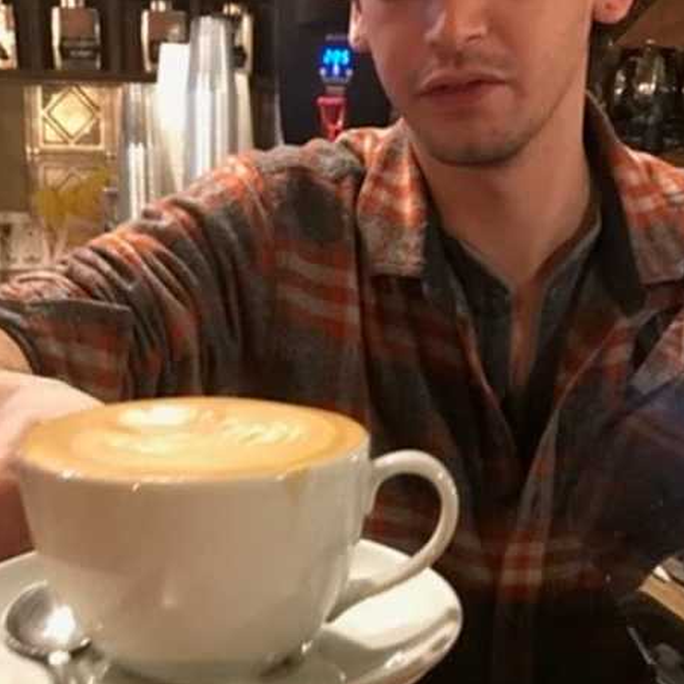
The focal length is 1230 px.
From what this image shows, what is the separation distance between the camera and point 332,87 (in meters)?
2.19

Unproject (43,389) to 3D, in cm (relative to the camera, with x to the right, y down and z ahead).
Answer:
(-17, 3, 71)

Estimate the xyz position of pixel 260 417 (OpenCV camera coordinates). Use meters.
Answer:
(-0.04, 0.03, 0.53)

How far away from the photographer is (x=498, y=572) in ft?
3.74

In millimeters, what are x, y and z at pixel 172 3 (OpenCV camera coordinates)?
(-342, -681, 2495)

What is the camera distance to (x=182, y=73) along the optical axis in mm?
2320

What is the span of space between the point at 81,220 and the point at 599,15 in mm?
1494

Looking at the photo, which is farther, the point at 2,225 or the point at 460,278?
the point at 2,225

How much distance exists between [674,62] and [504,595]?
1.59 metres

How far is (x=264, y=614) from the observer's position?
490 mm

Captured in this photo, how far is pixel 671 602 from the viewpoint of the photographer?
0.71 meters

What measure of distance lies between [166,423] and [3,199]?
2213 mm

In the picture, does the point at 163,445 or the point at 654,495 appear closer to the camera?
the point at 163,445

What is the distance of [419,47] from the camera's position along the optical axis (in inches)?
43.6

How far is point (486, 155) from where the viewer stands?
1143mm

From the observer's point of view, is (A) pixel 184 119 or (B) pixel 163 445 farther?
(A) pixel 184 119

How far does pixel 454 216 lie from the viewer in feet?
4.07

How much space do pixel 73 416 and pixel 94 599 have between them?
91mm

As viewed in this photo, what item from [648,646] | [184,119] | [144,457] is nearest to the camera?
[144,457]

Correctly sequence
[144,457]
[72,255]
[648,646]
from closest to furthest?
[144,457], [648,646], [72,255]

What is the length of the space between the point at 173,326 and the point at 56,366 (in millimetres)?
148

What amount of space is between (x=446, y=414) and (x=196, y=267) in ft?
0.92

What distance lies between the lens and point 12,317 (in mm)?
1028
